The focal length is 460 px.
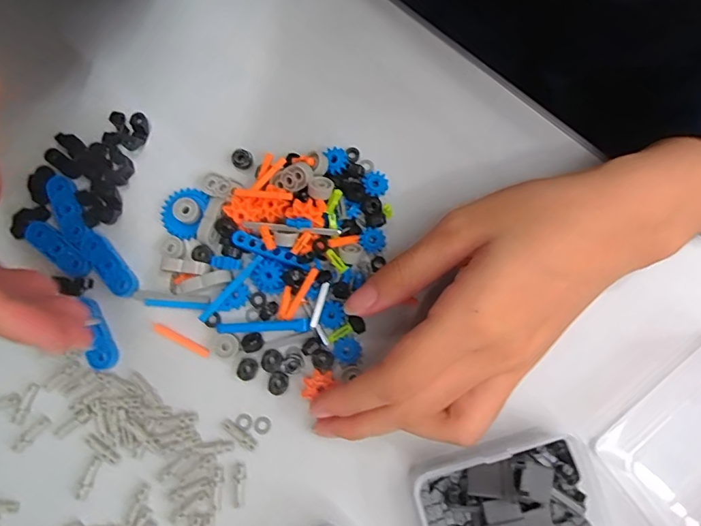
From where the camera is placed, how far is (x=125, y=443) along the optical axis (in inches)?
8.38

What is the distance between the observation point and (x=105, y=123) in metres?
0.24

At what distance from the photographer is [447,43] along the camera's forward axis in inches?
10.61

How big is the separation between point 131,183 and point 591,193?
0.22 meters

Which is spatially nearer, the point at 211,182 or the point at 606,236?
the point at 606,236

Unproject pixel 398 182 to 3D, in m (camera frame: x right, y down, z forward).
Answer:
(0.026, -0.042, 0.242)

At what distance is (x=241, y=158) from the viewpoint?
23.9 cm

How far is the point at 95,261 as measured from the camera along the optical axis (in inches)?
8.99

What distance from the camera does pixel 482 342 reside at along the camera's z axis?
0.566 ft

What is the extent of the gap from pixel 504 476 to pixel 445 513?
1.23 inches

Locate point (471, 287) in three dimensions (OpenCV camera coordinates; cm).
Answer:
(4.7, 0.9, 17.7)

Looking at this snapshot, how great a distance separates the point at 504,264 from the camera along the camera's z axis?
17.6cm

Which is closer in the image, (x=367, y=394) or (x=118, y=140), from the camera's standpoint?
(x=367, y=394)

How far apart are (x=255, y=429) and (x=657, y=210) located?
202 mm

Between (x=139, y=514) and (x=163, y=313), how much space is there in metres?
0.09

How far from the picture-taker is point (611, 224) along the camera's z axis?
0.605 ft

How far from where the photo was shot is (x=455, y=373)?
0.18 meters

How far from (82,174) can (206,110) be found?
7.2 cm

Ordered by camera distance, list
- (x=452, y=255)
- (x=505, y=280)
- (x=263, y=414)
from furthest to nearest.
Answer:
(x=263, y=414) → (x=452, y=255) → (x=505, y=280)

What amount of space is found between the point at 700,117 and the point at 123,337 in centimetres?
29.4

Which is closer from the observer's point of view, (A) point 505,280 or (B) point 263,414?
(A) point 505,280

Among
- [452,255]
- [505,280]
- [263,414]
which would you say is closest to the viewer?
[505,280]

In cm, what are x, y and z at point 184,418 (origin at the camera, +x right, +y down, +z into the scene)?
(-7.8, 7.3, 21.5)
